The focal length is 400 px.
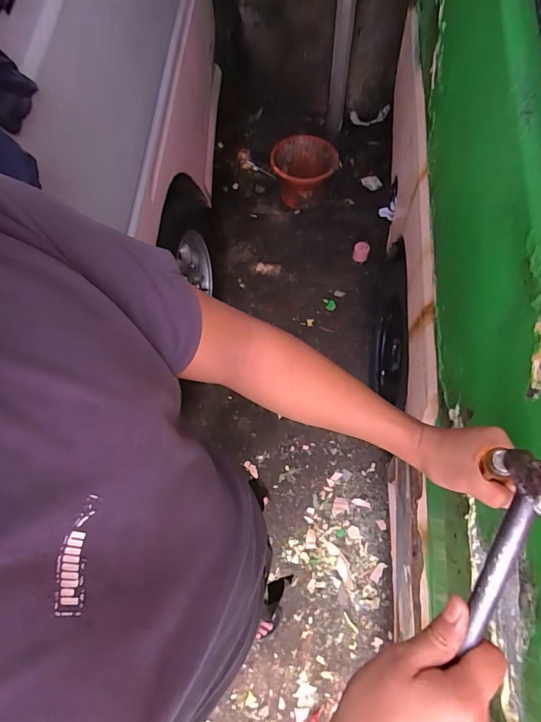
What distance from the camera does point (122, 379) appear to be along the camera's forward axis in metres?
0.244

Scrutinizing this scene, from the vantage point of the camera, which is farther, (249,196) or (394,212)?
(249,196)

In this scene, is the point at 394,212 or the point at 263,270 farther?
the point at 263,270

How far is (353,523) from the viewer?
4.143 ft

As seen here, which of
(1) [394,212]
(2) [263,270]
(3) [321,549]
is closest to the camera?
(1) [394,212]

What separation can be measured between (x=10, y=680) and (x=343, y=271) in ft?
5.166

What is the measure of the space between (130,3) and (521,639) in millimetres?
1272

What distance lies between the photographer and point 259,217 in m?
1.811

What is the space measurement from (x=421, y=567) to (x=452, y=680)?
0.524 meters

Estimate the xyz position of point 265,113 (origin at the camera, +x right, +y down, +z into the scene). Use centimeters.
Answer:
(-2.1, -111.2, 181.6)

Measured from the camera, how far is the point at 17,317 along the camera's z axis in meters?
0.204

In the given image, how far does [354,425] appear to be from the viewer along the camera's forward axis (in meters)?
0.417

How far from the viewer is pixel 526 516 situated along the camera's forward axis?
0.240m

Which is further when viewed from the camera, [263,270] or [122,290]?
[263,270]

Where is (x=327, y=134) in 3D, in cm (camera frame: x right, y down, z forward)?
(24.8, -98.2, 174.6)

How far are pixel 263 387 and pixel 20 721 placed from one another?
291 mm

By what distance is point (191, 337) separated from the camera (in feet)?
1.156

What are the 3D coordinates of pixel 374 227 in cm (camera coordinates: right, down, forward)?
(42.4, -54.0, 162.8)

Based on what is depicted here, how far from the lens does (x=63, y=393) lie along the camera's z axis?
0.207 metres

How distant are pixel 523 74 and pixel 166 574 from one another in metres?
0.614

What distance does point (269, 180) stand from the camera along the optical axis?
5.849ft

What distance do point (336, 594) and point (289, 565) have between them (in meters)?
0.160

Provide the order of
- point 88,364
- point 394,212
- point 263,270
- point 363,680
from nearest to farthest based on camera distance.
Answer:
point 88,364 → point 363,680 → point 394,212 → point 263,270
